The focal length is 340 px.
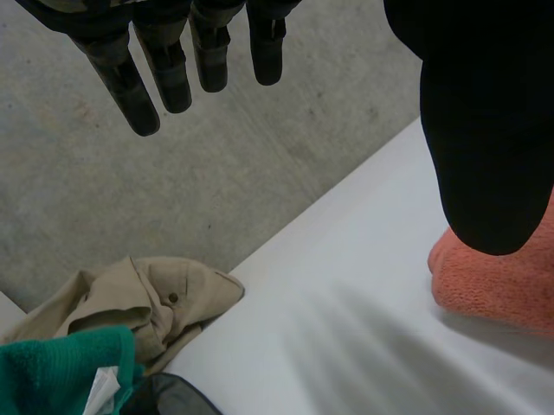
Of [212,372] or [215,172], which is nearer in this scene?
[212,372]

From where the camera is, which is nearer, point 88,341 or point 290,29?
point 88,341

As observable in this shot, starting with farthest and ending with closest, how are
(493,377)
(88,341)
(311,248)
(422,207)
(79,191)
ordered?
1. (79,191)
2. (311,248)
3. (422,207)
4. (88,341)
5. (493,377)

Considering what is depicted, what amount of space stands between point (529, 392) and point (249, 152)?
0.579m

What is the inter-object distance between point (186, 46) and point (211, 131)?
162mm

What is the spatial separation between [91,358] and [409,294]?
12.56 inches

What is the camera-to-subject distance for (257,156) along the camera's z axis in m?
0.687

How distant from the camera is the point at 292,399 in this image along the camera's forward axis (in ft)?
0.928

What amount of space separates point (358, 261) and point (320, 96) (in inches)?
16.61

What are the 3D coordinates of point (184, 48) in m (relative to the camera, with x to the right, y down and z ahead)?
(-0.174, -0.302, 0.631)

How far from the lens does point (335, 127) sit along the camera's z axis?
715 millimetres

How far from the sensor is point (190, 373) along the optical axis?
432 millimetres

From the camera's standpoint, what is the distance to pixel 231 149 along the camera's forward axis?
67.4cm

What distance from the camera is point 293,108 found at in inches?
27.18

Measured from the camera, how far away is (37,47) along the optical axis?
1.903ft

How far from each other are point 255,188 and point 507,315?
53.9 cm

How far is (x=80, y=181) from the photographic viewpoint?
622mm

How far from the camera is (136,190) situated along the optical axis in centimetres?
64.6

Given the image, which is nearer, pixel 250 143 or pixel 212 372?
pixel 212 372

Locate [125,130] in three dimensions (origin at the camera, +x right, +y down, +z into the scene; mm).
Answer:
(-282, -148, 628)

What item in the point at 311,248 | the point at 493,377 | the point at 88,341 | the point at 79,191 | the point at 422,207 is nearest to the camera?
the point at 493,377

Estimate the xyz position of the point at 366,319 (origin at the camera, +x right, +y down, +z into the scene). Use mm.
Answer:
(80, 99, 307)

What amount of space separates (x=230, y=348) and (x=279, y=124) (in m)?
0.443
